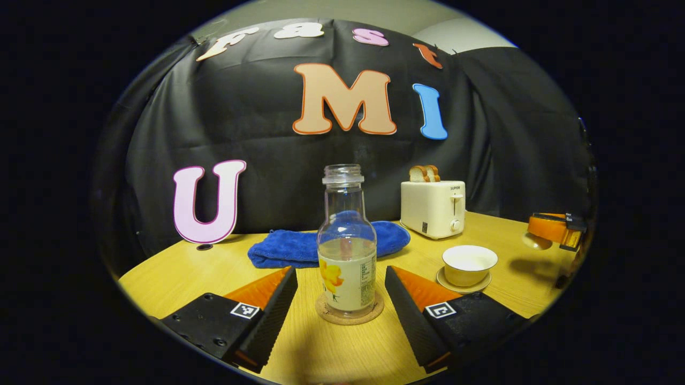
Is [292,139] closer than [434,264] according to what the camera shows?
No

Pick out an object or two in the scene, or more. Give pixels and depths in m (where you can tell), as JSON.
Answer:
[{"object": "white teacup", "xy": [470, 264]}, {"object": "cream toaster", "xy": [432, 208], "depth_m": 0.367}, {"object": "blue cloth", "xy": [296, 247], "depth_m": 0.320}, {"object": "round cork coaster", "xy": [348, 315], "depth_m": 0.140}, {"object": "clear water bottle", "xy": [346, 251]}]

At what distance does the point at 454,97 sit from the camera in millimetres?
594

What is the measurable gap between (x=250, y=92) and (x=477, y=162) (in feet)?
3.29

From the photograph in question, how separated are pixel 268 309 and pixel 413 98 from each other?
78.5cm

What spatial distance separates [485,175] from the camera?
61.7cm

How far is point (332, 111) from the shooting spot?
1.563 feet

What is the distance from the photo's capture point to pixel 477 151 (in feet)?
2.04

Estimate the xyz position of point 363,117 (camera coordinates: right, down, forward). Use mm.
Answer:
(74, -296, 504)

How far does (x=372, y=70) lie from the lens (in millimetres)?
481

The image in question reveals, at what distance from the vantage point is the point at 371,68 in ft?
1.57

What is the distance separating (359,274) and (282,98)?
0.56 meters

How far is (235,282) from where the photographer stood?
0.22m

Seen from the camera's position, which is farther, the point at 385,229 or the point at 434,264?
the point at 385,229

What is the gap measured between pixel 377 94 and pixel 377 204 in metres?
0.45

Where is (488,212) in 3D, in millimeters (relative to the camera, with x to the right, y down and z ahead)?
(700, 85, 588)

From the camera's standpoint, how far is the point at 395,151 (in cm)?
55.5

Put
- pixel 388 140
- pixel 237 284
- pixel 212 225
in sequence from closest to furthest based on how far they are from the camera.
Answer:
pixel 237 284, pixel 212 225, pixel 388 140
